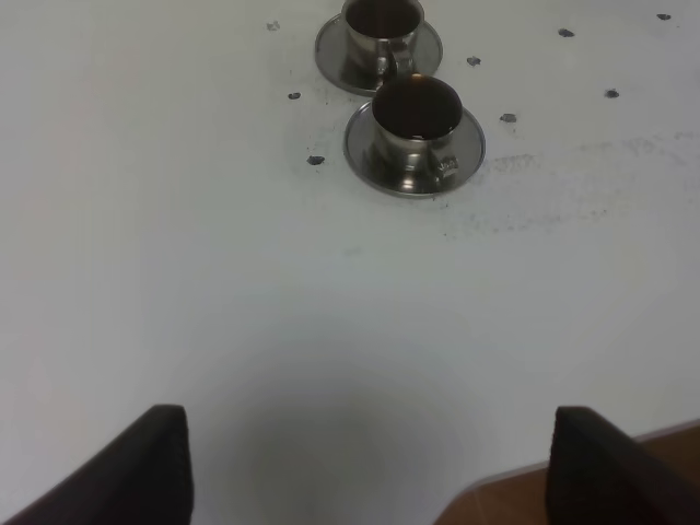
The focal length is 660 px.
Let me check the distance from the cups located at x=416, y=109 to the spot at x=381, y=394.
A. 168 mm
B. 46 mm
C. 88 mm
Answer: A
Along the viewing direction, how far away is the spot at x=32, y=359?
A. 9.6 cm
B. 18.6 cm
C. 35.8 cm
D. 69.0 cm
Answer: C
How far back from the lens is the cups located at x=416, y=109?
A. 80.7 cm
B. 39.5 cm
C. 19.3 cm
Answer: B
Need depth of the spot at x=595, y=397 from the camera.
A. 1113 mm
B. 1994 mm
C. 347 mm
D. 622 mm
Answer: C
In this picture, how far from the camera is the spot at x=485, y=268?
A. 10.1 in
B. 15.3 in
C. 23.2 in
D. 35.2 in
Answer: B
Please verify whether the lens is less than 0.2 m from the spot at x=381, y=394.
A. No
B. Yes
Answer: A
